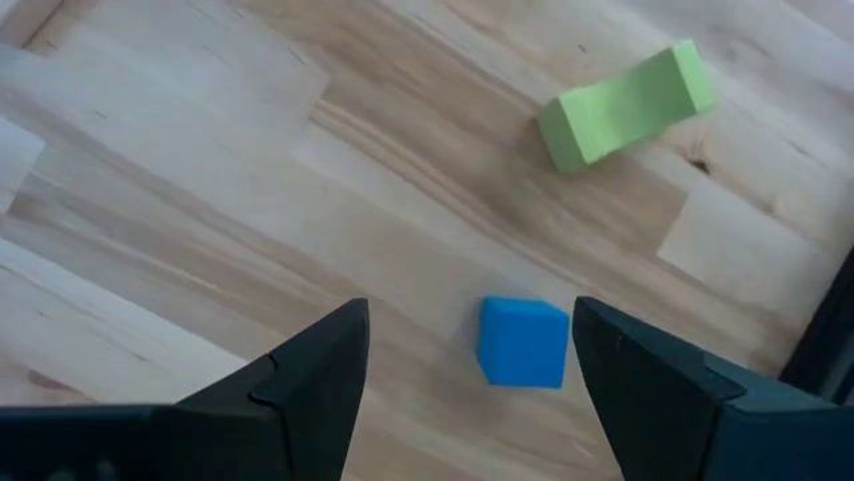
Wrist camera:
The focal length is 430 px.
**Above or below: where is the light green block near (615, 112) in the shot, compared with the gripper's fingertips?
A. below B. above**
B

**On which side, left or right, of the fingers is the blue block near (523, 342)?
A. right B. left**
A

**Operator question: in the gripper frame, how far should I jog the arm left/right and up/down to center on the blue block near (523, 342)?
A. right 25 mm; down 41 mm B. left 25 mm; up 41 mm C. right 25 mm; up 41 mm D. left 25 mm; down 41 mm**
A

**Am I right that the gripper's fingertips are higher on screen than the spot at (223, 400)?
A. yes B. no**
A

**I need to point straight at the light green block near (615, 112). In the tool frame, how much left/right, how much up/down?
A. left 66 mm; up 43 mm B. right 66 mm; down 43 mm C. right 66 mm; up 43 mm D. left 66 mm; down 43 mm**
C

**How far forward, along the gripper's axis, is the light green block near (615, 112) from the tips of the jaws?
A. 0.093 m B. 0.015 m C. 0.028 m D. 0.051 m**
A

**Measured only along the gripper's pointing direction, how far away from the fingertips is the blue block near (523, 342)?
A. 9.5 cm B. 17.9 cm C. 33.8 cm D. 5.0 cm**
D

